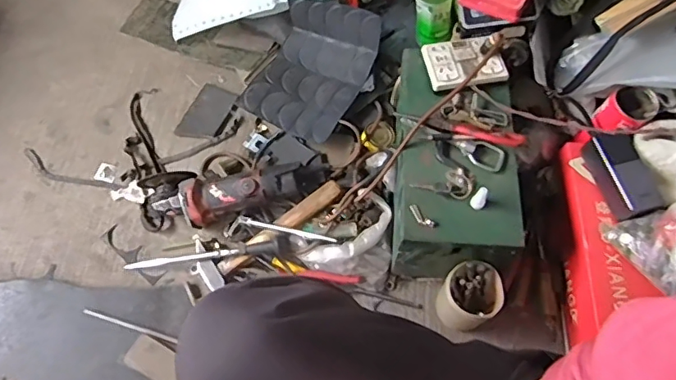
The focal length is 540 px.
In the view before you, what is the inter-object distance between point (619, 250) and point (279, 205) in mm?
494

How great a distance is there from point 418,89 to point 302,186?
22.9 centimetres

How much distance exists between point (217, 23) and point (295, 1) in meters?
0.155

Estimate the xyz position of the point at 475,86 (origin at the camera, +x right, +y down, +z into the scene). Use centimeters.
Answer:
(20.2, -15.2, 78.5)

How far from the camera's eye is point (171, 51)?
1002mm

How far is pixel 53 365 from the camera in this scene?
75.0cm

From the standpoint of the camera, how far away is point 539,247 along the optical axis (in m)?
0.820

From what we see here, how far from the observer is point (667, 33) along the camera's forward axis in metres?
0.742

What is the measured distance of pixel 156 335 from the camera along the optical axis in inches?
30.10

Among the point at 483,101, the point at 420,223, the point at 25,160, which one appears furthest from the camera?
the point at 25,160

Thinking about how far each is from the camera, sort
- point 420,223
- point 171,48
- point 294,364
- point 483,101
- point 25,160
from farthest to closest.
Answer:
1. point 171,48
2. point 25,160
3. point 483,101
4. point 420,223
5. point 294,364

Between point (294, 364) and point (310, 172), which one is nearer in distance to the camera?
point (294, 364)

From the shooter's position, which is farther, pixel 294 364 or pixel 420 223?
pixel 420 223

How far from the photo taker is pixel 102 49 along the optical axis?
39.33 inches

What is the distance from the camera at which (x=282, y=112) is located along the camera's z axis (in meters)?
0.884

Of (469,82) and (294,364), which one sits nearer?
(294,364)

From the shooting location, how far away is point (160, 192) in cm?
83.2

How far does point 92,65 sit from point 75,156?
191 mm

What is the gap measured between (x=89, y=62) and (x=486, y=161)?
28.85 inches

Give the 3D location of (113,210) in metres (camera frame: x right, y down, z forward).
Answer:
(-0.362, 0.034, 0.864)

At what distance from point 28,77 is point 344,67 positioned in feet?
1.874

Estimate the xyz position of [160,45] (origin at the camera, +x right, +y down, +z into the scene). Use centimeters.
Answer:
(-33.4, -27.2, 100.7)

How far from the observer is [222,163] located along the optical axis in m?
0.904
